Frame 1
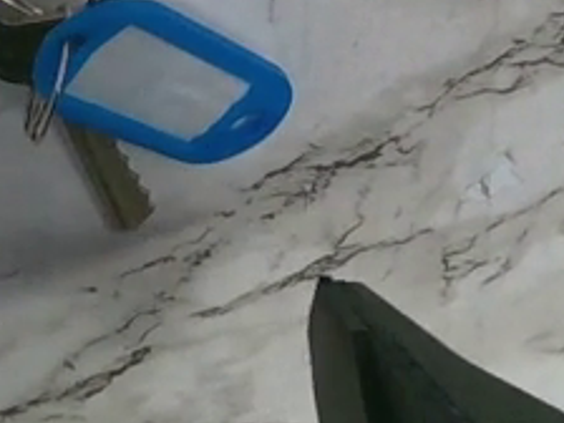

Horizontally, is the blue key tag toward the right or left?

left

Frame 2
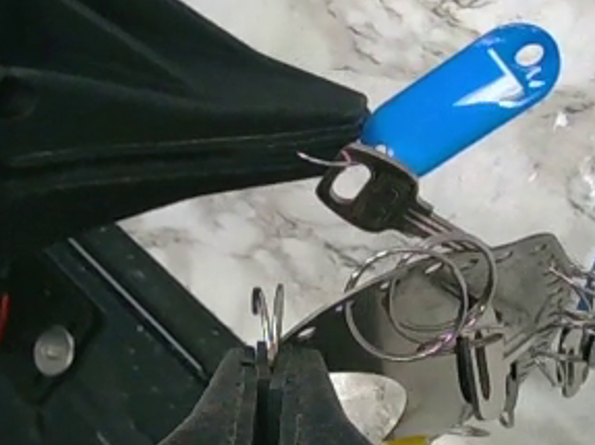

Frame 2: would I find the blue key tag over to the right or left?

right

